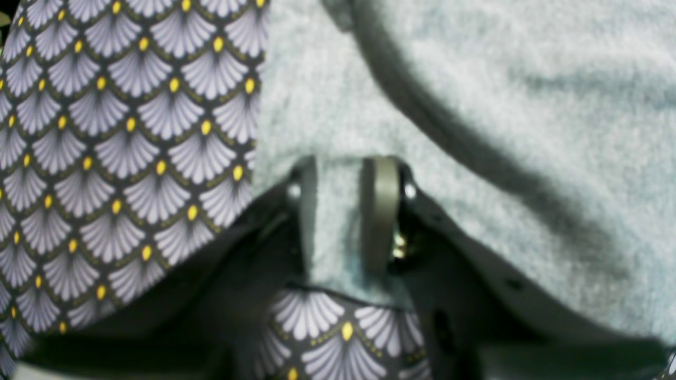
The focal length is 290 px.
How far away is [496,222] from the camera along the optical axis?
10.9 centimetres

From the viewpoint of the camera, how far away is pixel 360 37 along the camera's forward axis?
0.400 feet

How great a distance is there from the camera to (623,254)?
102mm

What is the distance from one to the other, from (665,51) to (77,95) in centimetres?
25.3

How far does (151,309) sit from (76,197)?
125 millimetres

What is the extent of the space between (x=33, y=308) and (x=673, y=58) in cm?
29.5

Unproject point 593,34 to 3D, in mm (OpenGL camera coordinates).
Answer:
(97, 62, -110)

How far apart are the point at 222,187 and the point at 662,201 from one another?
0.557 feet

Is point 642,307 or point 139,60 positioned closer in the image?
point 642,307

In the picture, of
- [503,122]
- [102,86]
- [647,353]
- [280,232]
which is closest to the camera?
[647,353]

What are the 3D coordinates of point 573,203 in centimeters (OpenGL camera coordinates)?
(8.1, -0.4, -10.1)

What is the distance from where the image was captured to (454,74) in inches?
4.48

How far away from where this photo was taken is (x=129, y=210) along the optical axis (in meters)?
0.132

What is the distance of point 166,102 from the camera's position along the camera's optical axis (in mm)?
132

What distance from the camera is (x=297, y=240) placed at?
93 mm

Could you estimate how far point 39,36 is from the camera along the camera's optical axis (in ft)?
0.467

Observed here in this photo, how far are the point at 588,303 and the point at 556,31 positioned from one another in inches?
4.12

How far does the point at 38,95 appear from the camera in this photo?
14.0cm

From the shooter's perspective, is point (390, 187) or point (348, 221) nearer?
point (390, 187)

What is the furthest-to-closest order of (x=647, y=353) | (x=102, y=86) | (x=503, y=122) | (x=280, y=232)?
(x=102, y=86), (x=503, y=122), (x=280, y=232), (x=647, y=353)

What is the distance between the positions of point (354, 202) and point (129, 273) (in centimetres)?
10.9

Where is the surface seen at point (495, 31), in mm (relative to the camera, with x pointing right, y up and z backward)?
(61, 65, -114)
